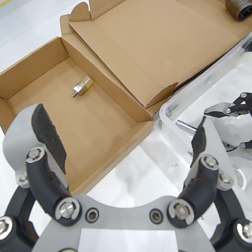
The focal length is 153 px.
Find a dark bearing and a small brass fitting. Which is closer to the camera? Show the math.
Dark bearing: at (239, 6), depth ≈ 39.8 cm
Small brass fitting: at (82, 86), depth ≈ 35.2 cm
Compare the depths: 35.2 < 39.8
Closer to the camera: small brass fitting
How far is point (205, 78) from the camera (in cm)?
26.1
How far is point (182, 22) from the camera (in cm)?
36.0
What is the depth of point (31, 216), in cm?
26.7
